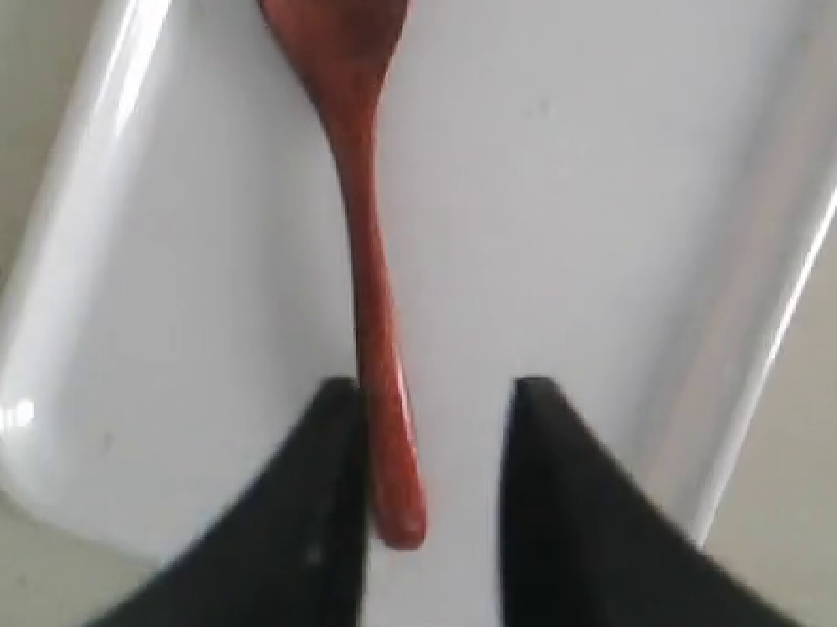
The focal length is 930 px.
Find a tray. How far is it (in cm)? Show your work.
Pixel: (638, 68)
Edge pixels: (99, 23), (815, 258)
Span in pixels = √((815 − 99)² + (258 − 23)²) = 754 px
True span ≈ 20.0 cm
Distance = focal length × true span / span in pixels = 930 × 20.0 / 754 = 24.7 cm
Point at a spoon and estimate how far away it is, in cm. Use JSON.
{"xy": [351, 125], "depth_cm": 24.0}
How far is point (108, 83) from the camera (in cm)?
23.9
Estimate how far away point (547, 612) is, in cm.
10.4
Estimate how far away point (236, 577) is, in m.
0.07
